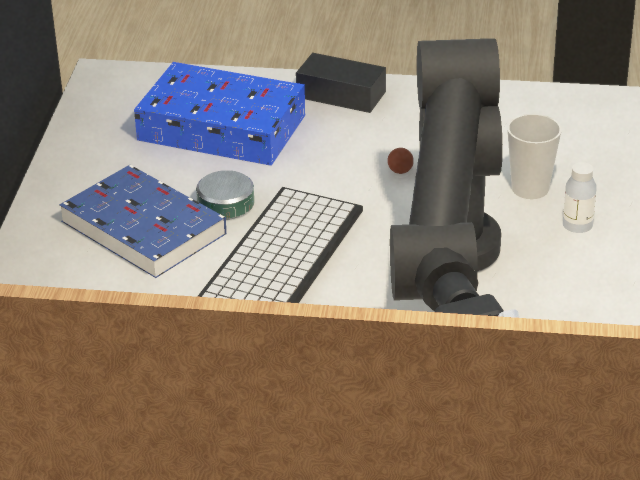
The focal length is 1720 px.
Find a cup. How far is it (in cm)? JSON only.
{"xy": [532, 153], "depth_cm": 248.5}
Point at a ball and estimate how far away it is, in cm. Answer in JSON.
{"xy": [400, 160], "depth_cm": 257.8}
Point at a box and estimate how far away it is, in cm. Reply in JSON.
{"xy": [342, 82], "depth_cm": 272.9}
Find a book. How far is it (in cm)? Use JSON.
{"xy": [143, 220], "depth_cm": 246.7}
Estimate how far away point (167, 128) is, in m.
2.655
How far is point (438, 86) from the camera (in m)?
2.298
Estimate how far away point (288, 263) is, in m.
2.402
